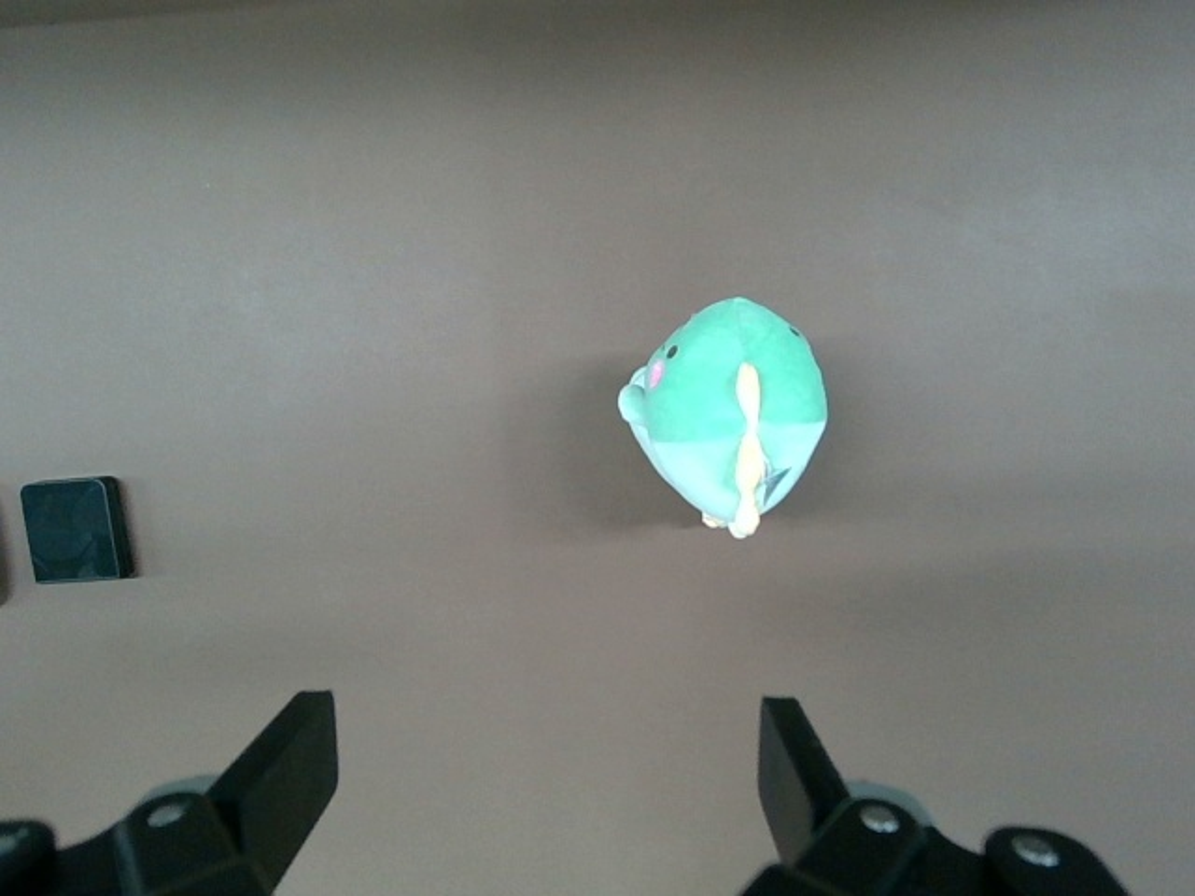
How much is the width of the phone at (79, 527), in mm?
77 mm

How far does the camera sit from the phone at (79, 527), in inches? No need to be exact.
23 in

